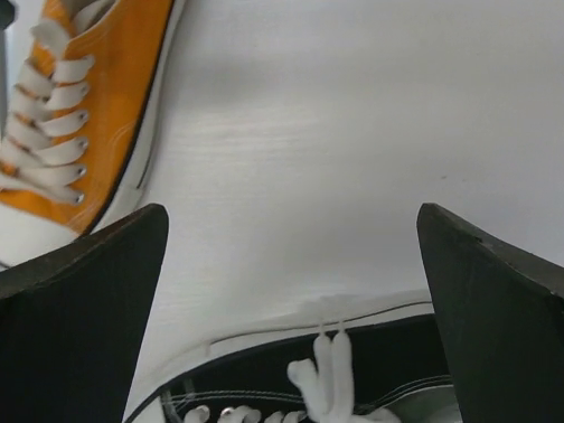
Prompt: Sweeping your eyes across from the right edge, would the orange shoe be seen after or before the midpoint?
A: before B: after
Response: B

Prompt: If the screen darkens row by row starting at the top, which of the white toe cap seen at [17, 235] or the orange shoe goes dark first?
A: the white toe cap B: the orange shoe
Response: B

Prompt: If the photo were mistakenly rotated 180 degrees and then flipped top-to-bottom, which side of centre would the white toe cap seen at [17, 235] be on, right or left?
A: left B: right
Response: B

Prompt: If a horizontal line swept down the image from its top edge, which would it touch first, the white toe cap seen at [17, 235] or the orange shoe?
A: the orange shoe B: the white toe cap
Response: A

